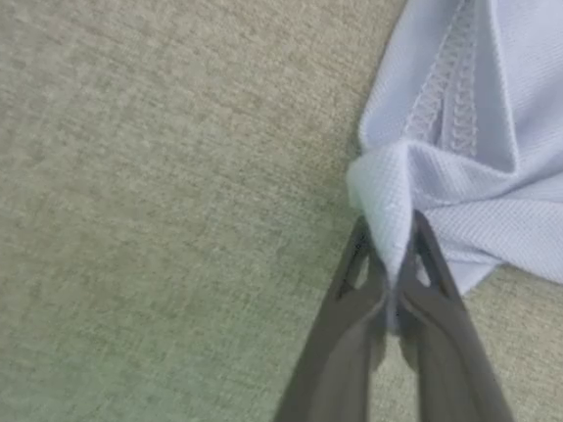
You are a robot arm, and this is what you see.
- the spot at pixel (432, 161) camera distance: 10 cm
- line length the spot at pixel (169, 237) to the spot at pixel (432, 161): 6 cm
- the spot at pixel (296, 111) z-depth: 12 cm
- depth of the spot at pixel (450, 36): 12 cm
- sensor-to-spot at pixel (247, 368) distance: 12 cm
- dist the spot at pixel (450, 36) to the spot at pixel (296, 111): 5 cm
